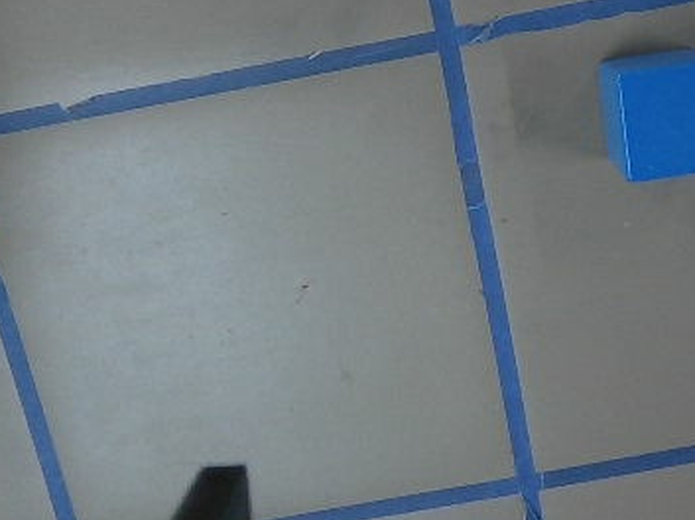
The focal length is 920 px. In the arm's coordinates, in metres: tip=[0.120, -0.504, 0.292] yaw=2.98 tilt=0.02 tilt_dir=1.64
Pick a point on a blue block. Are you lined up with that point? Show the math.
Blue block: pixel (668, 101)
Spot straight below the gripper: (477, 189)
Gap right in the image ≈ 0.080 m
Gap up in the image ≈ 0.045 m
Image right, in the arm's axes = (cos(yaw), sin(yaw)) = (cos(2.98), sin(2.98)) = (-0.987, 0.161)
Image up, in the arm's axes = (-sin(yaw), cos(yaw)) = (-0.161, -0.987)
Move = gap right * image right + gap up * image up = 0.080 * (-0.987, 0.161) + 0.045 * (-0.161, -0.987) = (-0.086, -0.032) m
New position = tip + move = (0.120, -0.504) + (-0.086, -0.032) = (0.034, -0.536) m
Length of the move = sqrt((-0.086)^2 + (-0.032)^2) = 0.092 m
Lined up (within 0.02 m)? 0.092 >= 0.02, so no
